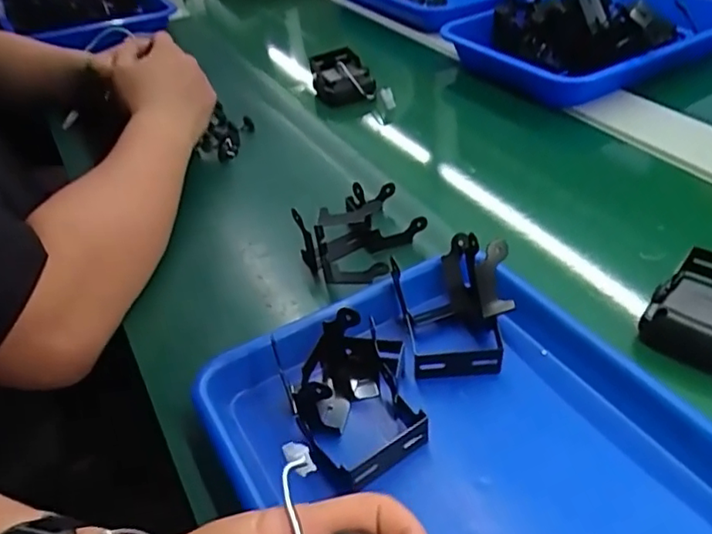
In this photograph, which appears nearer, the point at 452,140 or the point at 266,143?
the point at 266,143

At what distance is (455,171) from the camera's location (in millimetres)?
1492

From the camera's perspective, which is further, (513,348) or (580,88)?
(580,88)

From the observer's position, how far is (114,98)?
0.711 meters

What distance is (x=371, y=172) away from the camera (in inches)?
28.33

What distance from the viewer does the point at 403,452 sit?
362mm

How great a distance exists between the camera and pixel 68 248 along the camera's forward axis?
468 millimetres

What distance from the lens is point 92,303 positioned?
18.20 inches

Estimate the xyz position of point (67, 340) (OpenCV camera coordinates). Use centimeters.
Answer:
(-21.3, 5.4, 44.8)

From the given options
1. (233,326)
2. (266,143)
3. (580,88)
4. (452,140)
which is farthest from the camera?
(452,140)

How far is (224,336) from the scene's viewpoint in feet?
1.610

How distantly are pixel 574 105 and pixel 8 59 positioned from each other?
847 millimetres

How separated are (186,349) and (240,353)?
85 mm

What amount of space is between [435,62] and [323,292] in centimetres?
74.1

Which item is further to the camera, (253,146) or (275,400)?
(253,146)

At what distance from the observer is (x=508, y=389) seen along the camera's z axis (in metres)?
0.409

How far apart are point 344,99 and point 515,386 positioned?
1.718 feet

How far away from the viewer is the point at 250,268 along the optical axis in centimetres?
54.2

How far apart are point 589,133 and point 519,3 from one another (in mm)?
191

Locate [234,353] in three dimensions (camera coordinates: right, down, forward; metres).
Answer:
(-0.083, 0.059, 0.415)

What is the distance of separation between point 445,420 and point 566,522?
0.320 ft

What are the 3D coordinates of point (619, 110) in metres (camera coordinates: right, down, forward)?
(0.314, -0.186, 0.713)

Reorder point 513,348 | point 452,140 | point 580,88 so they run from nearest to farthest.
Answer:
point 513,348 < point 580,88 < point 452,140
